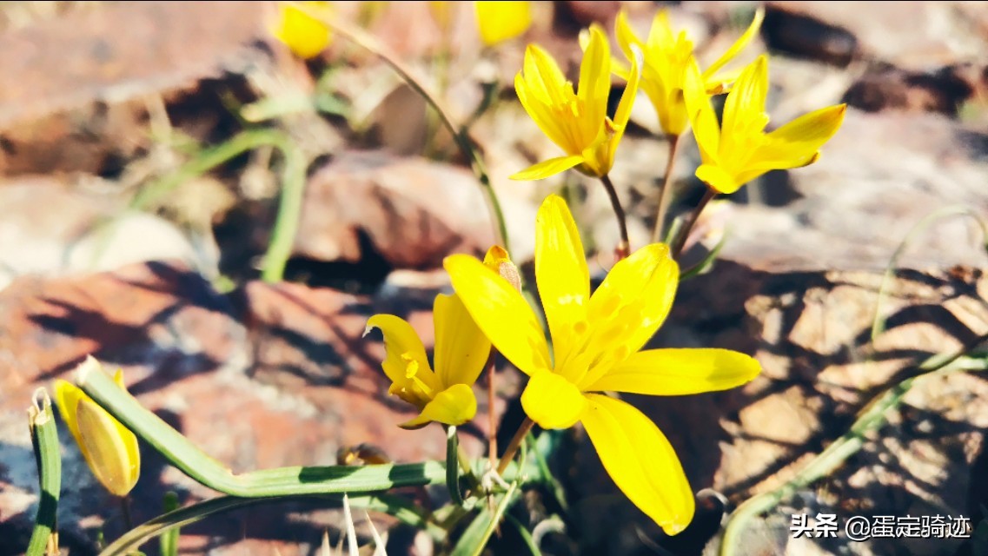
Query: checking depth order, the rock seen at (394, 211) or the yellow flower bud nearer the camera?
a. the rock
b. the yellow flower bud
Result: b
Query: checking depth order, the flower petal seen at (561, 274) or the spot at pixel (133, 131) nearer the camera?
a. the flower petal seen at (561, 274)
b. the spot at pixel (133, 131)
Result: a
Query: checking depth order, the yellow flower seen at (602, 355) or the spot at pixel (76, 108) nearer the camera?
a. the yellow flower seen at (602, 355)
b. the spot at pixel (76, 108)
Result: a
